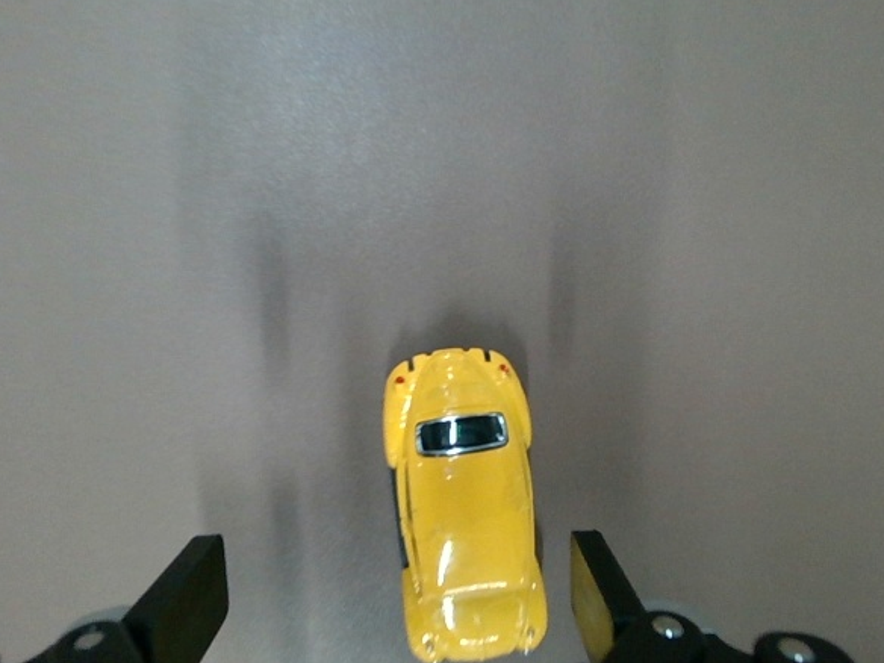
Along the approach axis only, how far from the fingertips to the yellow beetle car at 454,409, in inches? approx. 0.7 inches
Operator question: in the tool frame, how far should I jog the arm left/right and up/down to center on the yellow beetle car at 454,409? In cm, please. right 1.6 centimetres, up 3.3 centimetres
